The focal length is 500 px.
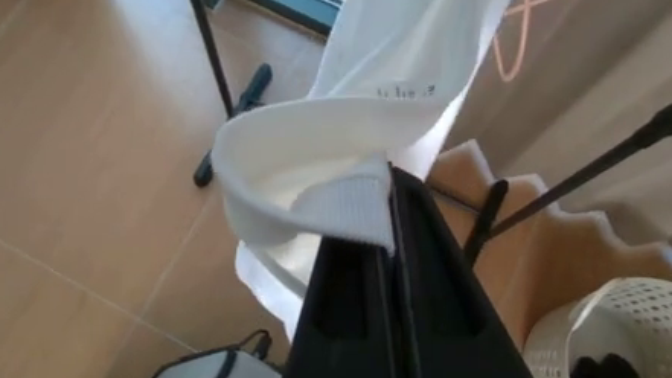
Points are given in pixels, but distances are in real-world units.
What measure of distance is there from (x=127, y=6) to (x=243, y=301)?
977 millimetres

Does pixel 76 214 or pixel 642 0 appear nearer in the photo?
pixel 642 0

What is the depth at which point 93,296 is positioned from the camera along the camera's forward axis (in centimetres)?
128.7

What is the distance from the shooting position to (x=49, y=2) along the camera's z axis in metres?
1.533

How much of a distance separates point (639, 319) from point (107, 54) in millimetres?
1660

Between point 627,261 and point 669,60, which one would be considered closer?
point 669,60

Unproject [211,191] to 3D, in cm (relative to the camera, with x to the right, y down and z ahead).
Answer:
(-34.5, 0.8, 138.2)

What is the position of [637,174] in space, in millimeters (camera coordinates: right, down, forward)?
(663, -31, 1072)

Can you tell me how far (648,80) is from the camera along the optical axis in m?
0.824

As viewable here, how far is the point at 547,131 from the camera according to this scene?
1.070m

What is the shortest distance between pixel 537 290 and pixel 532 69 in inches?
25.81

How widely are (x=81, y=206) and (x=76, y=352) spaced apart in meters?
0.385

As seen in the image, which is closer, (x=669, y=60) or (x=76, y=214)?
(x=669, y=60)

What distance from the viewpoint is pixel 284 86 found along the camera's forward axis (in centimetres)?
147.5

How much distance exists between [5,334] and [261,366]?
716mm

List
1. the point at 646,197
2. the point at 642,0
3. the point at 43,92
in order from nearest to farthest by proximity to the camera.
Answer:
1. the point at 642,0
2. the point at 646,197
3. the point at 43,92

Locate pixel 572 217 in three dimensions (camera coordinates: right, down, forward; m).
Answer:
(0.686, 0.082, 1.418)

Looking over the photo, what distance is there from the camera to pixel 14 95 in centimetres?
143.7

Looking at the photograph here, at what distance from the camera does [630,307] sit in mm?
1232

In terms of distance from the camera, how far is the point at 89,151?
1401 mm

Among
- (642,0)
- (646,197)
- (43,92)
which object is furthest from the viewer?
(43,92)

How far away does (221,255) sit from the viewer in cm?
134.1

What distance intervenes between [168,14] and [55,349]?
1.011m
